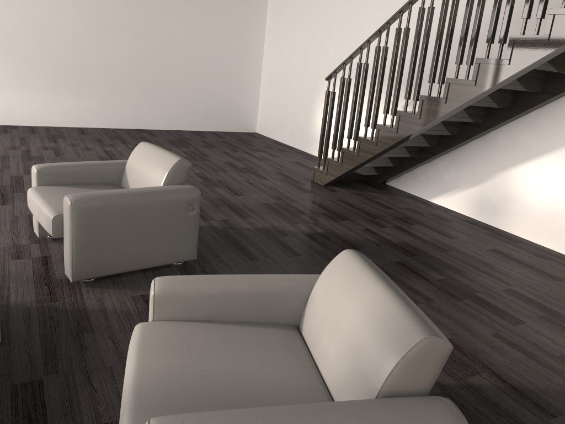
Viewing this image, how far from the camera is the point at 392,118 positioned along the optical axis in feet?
16.0

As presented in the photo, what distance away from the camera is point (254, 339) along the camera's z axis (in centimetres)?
178

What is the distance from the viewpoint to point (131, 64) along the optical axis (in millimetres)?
8361

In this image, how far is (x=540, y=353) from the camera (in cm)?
269

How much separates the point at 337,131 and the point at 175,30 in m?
4.34

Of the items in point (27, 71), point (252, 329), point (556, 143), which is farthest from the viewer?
point (27, 71)

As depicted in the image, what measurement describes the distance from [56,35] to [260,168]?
13.4 feet

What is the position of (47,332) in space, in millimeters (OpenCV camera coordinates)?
(-1149, 683, 2394)

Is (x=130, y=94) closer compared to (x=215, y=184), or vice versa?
(x=215, y=184)

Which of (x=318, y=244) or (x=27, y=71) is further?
(x=27, y=71)

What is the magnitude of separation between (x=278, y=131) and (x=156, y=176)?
5.86m

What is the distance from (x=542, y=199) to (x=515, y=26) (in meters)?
1.69

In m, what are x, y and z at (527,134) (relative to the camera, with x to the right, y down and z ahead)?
(2.33, -0.55, 4.66)

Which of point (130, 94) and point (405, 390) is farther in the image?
point (130, 94)

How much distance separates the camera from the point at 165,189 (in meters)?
3.10

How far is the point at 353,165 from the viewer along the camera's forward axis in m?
5.43

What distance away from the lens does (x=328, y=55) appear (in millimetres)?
7516

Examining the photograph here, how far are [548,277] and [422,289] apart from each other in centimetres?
120

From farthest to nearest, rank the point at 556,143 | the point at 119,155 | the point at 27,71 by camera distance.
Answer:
the point at 27,71, the point at 119,155, the point at 556,143

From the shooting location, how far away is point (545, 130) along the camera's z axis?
4496 mm

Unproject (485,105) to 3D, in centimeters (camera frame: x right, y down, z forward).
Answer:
(186, -81, 449)

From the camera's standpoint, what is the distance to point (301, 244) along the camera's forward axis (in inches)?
155

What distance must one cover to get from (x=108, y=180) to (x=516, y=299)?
301 cm
